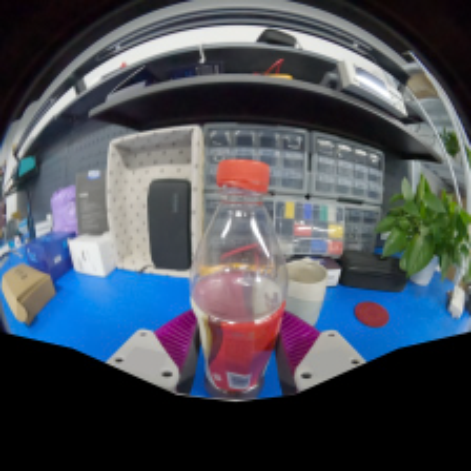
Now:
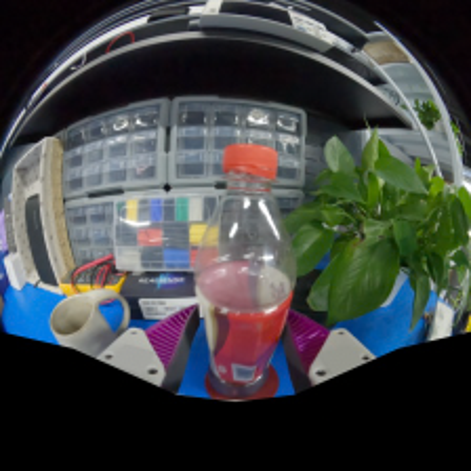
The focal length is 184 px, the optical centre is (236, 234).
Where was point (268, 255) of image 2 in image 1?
moved
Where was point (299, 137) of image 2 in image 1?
[380, 171]
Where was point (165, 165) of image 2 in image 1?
[308, 180]
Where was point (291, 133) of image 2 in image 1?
[376, 168]
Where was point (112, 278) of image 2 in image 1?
hidden
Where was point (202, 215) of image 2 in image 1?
[335, 219]
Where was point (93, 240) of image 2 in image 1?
hidden
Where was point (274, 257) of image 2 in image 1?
moved
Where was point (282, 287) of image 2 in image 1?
moved
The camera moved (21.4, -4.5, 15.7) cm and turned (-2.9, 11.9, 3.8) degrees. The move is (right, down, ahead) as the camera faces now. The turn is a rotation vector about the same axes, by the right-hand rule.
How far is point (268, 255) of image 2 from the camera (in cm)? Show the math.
In image 1: it moved, so can't triangulate
Depth by eye ~ 9.0 cm
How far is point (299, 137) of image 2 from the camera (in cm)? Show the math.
In image 1: (380, 171)
Lens distortion: too large to triangulate
Depth by eye ~ 32.9 cm
